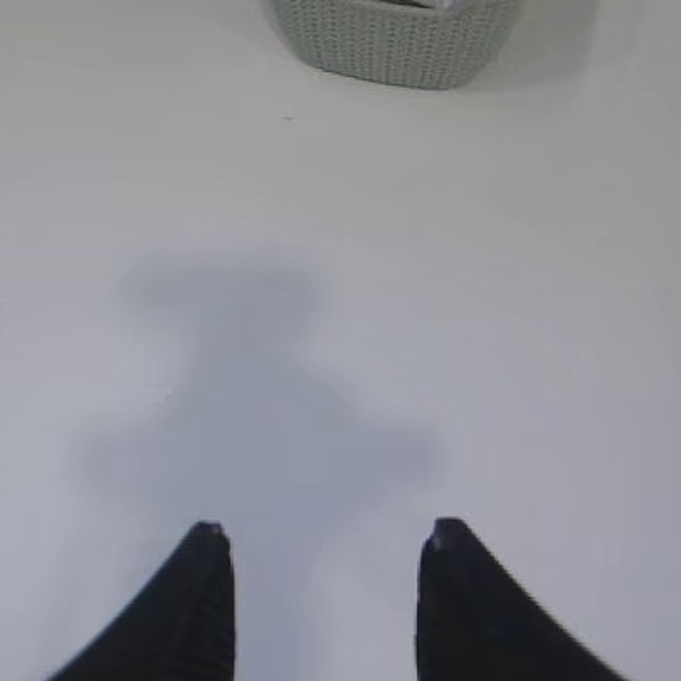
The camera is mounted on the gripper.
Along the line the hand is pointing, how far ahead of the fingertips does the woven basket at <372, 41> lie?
0.38 meters.

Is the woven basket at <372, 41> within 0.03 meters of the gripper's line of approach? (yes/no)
No.

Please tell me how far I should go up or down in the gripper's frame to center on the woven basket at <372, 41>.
Up by 0.05 meters.

